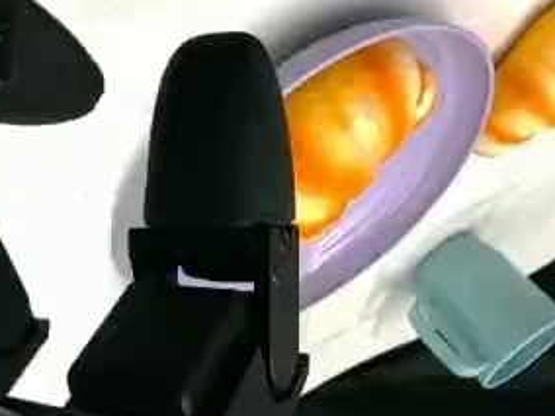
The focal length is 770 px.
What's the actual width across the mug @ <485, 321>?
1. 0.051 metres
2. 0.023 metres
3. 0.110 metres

3

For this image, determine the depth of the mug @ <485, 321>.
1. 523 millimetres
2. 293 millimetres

1

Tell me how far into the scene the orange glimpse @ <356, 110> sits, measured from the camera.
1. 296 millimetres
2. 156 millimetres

1

